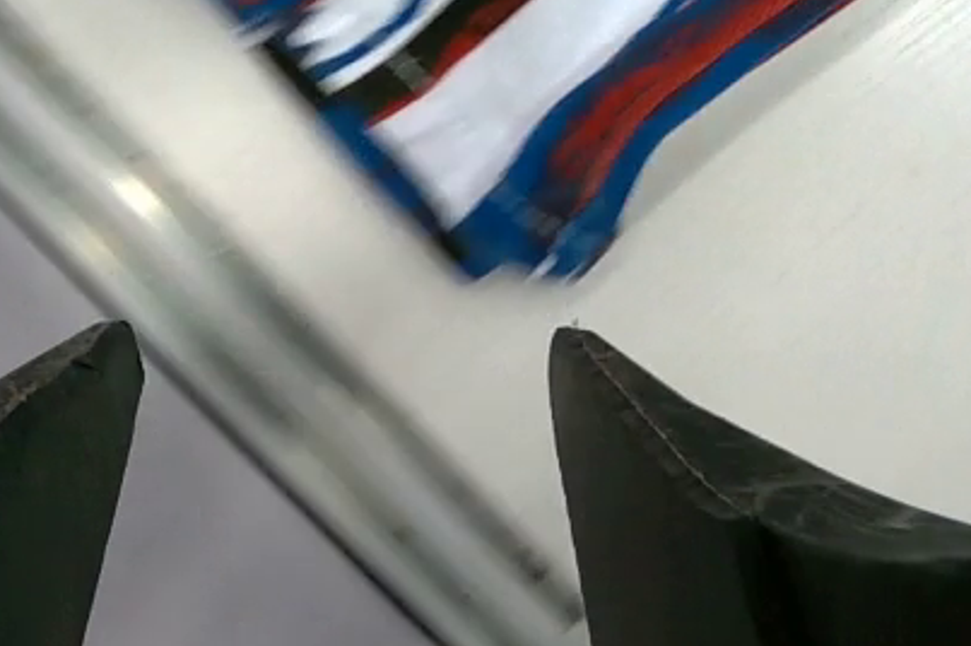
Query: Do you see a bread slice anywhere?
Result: No
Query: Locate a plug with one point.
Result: No plug visible
